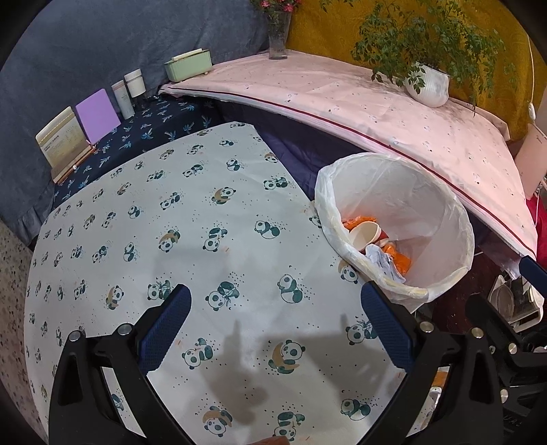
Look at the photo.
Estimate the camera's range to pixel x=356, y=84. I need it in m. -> The depth is 0.529 m.
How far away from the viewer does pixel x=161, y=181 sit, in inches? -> Approximately 13.1 in.
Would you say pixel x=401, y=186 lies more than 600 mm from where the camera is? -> no
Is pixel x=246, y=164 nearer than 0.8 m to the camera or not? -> yes
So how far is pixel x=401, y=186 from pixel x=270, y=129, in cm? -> Around 50.5 cm.
